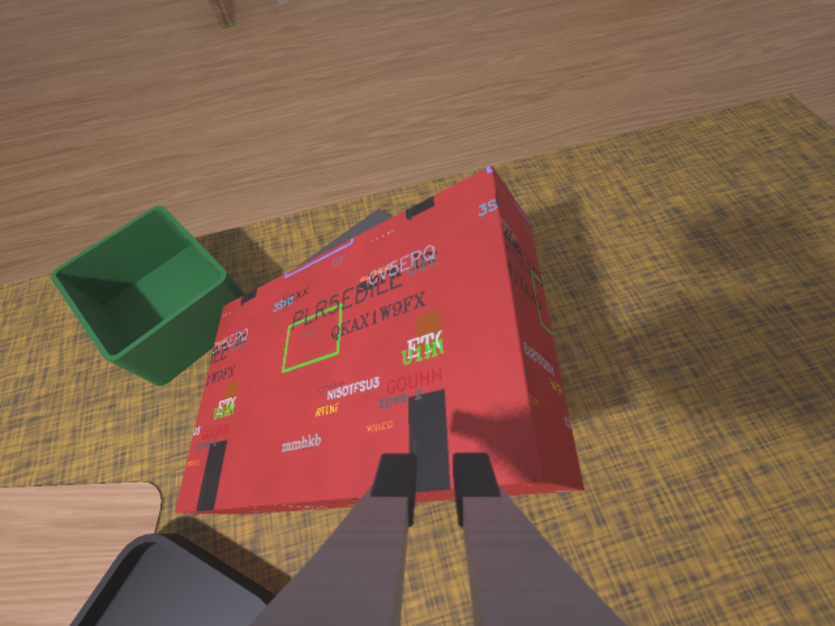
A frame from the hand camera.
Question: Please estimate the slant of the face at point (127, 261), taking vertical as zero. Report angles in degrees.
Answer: About 0°.

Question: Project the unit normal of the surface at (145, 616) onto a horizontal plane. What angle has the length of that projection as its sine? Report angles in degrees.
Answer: About 0°.

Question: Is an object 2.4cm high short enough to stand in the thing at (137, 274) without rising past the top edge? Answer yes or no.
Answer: Yes.

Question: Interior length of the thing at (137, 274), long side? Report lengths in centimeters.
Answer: About 9.9cm.

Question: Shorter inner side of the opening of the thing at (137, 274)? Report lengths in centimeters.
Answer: About 8.6cm.

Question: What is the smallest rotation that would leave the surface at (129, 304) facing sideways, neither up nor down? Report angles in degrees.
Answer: About 90°.

